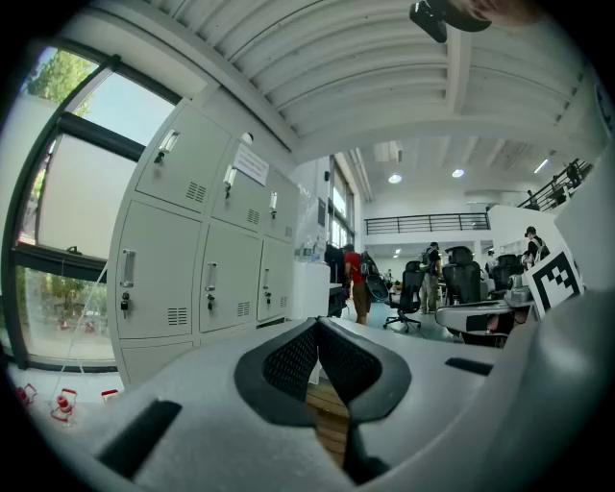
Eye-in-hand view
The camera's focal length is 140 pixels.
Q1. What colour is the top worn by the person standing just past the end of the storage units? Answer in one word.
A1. Red

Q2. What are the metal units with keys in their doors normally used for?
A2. Storing belongings securely

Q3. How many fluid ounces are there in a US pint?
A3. There are 16 US fluid ounces in a US pint.

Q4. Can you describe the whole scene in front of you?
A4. I'm in a bright indoor space with a high white ceiling, a bank of metal storage units and tall windows on the left. Further back there are several people, some dark office chairs and an upper level with a railing. My gripper fills the lower part of the view.

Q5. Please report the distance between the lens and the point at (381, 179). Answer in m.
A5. around 5.38 m

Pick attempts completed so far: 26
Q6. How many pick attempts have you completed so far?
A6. 26 pick attempts

